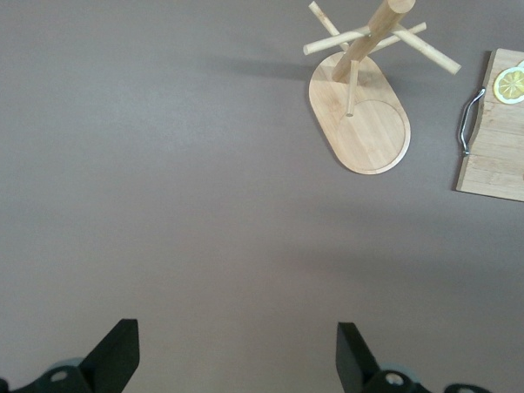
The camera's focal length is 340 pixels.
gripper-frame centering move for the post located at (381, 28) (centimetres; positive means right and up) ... [+13.2, +23.1]
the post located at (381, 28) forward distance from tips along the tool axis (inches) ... 7.5
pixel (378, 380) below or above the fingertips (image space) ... below
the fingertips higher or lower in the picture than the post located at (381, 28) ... lower
